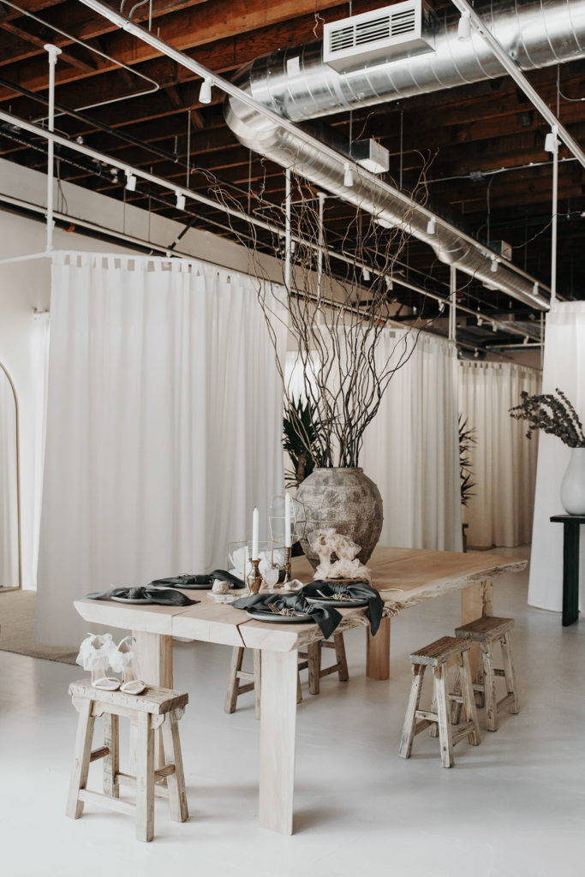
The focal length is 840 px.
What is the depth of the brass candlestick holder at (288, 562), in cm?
336.1
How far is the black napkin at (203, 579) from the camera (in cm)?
334.8
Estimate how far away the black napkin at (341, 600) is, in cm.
301.2
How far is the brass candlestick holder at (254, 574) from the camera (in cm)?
317.6
